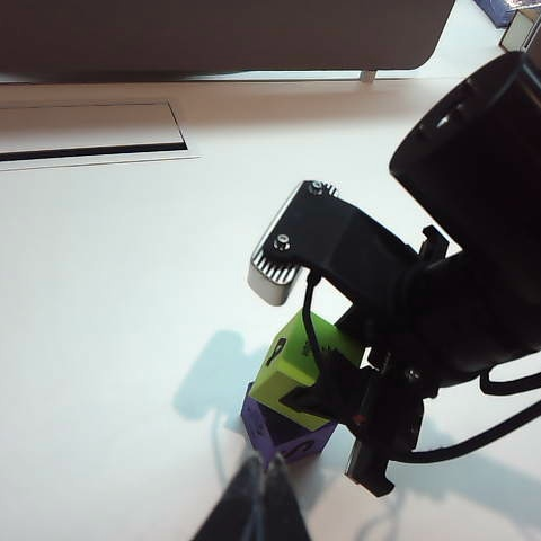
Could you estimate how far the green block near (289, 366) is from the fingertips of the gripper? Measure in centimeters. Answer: ~21.7 centimetres
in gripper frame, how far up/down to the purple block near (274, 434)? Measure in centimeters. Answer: down 18.9 centimetres
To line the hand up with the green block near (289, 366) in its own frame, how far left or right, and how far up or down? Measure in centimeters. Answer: left 0.8 centimetres and down 12.2 centimetres
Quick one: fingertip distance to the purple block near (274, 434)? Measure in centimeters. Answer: ~26.8 centimetres
